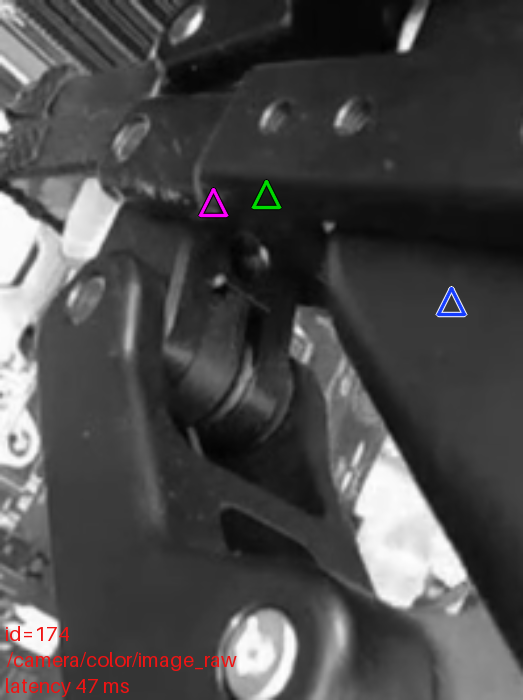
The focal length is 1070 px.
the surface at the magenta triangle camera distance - 9.9 centimeters.
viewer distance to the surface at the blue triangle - 7.6 centimeters.
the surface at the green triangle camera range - 8.9 centimeters.
